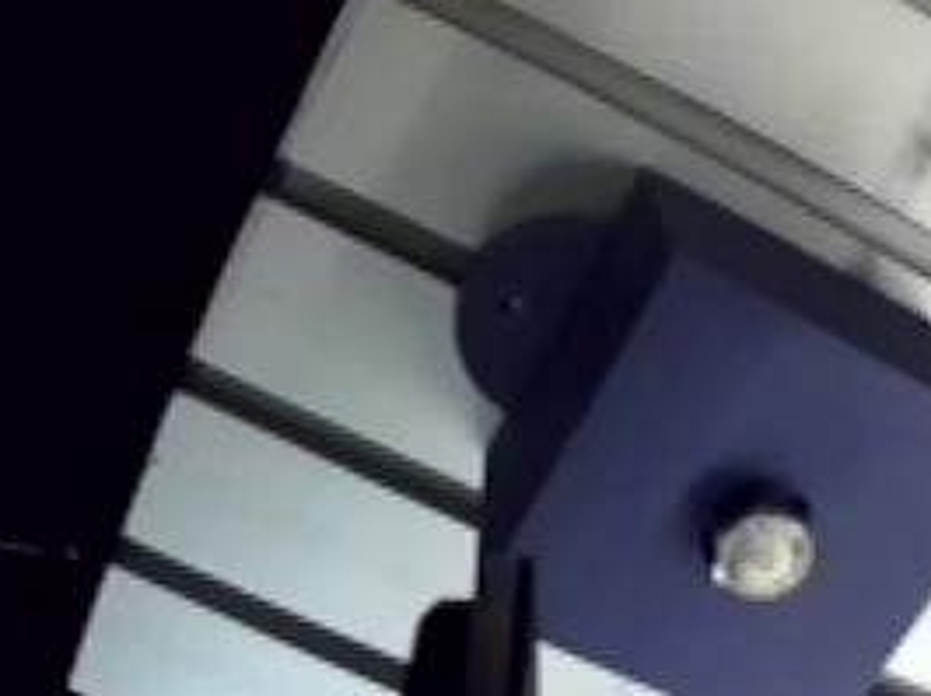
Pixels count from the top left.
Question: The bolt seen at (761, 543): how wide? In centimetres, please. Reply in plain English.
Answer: 1.7 centimetres

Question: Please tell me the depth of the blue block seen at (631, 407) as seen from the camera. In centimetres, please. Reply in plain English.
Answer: 22.4 centimetres from the camera.

